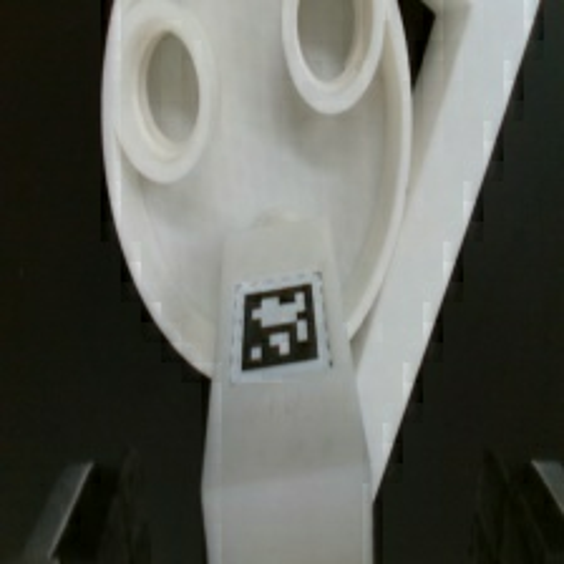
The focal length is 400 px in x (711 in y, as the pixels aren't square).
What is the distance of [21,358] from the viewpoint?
0.172m

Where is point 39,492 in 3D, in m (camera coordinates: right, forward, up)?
(-0.113, 0.183, -0.055)

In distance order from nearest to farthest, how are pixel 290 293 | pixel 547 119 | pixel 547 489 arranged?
pixel 547 489
pixel 290 293
pixel 547 119

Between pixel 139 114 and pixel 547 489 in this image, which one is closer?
pixel 547 489

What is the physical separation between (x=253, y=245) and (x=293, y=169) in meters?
0.032

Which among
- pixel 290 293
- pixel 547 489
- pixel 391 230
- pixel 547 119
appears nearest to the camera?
pixel 547 489

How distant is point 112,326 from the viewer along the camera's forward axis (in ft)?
0.559

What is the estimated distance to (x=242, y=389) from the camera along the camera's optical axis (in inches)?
3.87

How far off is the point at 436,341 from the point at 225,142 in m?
0.103

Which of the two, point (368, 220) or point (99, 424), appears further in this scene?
point (99, 424)

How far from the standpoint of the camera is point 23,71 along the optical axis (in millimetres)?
153

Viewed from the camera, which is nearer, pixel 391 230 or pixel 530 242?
pixel 391 230

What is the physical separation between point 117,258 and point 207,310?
41mm

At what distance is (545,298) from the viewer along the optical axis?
173mm

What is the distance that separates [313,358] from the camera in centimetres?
10.1

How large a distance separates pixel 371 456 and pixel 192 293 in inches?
3.08

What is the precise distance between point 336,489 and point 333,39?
100 mm

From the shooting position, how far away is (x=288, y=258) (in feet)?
0.412

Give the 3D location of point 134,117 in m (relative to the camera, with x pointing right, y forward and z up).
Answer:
(-0.051, 0.136, 0.031)

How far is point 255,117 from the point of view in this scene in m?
0.150

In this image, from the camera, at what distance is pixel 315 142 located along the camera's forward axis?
15.3cm

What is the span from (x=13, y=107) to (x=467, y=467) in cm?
21.1

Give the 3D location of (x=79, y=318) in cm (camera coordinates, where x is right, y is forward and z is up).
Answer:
(-8.8, 17.0, -1.0)
